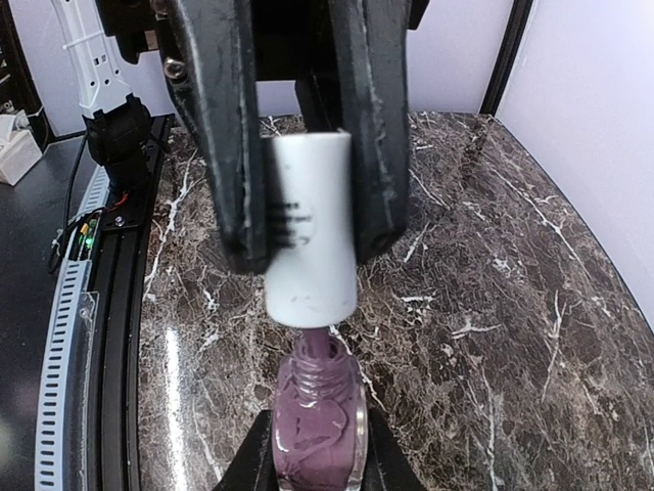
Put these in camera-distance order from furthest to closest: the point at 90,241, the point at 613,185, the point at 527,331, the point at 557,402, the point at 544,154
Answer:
1. the point at 544,154
2. the point at 613,185
3. the point at 90,241
4. the point at 527,331
5. the point at 557,402

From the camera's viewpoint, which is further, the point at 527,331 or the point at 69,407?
the point at 527,331

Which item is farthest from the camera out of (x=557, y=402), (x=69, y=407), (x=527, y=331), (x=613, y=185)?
(x=613, y=185)

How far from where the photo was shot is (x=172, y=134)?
0.58 m

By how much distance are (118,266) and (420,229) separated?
1.318ft

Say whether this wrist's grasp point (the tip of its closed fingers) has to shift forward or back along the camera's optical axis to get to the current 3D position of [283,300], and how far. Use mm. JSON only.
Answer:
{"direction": "back", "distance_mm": 38}

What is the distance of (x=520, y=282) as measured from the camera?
41.6cm

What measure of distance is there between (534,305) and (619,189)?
296 mm

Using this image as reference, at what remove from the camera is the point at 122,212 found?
1.452ft

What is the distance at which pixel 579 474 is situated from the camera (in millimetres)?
252

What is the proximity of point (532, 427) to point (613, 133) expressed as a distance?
0.50m

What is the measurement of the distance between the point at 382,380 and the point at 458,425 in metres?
0.09

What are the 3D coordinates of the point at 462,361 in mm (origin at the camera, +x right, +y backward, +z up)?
(158, -345, -125)

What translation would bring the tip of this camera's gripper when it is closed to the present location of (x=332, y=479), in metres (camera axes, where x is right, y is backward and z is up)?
(0.003, 0.032, 0.004)

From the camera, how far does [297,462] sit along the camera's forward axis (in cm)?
6.5

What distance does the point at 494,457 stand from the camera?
0.907 feet

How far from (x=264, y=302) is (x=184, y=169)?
0.908 feet

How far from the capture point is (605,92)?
428mm

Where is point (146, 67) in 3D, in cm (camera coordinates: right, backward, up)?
(-32.0, -54.6, 33.6)

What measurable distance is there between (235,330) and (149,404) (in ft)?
0.40

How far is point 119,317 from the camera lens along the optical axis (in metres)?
0.35

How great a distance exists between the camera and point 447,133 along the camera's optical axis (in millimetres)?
637

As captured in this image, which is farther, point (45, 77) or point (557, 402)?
point (45, 77)

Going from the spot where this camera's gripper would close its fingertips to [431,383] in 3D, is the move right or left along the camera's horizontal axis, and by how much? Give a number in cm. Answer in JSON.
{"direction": "right", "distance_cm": 11.7}

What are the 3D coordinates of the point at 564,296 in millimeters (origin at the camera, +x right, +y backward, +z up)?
(347, -404, -70)

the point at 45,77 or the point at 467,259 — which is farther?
the point at 45,77

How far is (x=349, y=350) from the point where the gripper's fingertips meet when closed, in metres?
0.27
